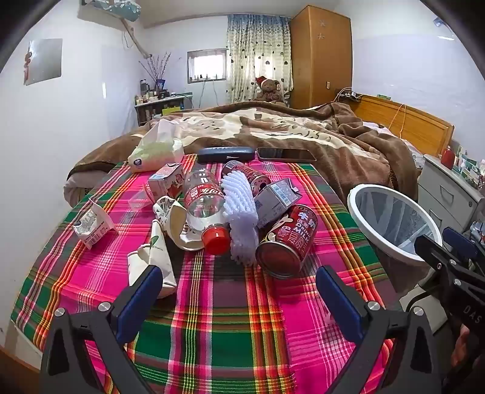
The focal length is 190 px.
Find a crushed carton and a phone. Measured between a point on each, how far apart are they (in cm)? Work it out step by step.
Crushed carton: at (278, 196), depth: about 21.2 cm
Phone: at (283, 155), depth: about 46.8 cm
Difference across the image: about 15.0 cm
Depth difference = 46.8 - 21.2 = 25.6 cm
Distance = sqrt(difference across the image^2 + depth difference^2) = sqrt(15.0^2 + 25.6^2) = 29.7 cm
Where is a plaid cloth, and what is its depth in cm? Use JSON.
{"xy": [236, 328], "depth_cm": 14.9}
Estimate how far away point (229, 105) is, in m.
1.438
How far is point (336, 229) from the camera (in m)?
0.255
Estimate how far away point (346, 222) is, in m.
0.266
